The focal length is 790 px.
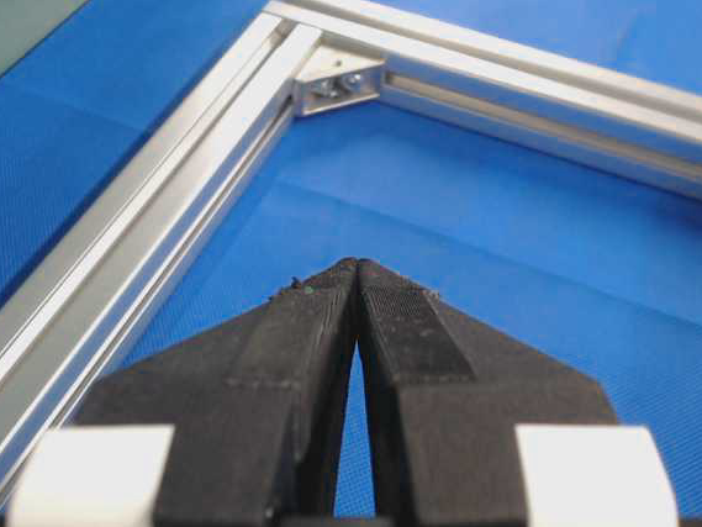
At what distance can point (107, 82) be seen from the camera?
343 mm

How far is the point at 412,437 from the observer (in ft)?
0.232

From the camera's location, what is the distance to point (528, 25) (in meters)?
0.397

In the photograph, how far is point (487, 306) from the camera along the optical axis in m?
0.277

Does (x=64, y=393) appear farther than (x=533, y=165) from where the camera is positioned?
No

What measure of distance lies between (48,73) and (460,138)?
183 mm

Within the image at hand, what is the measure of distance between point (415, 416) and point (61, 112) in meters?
0.296

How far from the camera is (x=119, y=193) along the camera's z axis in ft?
0.863

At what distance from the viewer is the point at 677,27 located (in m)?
0.406

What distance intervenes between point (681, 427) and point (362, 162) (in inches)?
6.07

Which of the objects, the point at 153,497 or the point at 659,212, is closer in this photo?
the point at 153,497

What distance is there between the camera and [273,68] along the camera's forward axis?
1.041 feet

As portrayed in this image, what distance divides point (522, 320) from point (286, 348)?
0.637ft

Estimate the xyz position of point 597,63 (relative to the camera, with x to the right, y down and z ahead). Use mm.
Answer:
(120, -97, 379)

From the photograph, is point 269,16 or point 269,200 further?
point 269,16

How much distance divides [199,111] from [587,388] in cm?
24.6

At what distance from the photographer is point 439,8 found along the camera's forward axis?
403mm

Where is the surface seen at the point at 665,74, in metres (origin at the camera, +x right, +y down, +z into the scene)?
(0.152, -0.091, 0.377)

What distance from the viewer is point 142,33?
1.209ft

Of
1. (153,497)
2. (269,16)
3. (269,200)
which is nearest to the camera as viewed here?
(153,497)

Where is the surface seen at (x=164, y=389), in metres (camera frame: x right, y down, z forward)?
(-0.018, 0.012, 0.078)

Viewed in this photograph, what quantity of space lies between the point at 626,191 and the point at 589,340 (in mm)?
80

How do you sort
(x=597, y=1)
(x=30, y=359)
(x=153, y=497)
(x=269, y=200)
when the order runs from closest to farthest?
(x=153, y=497) < (x=30, y=359) < (x=269, y=200) < (x=597, y=1)
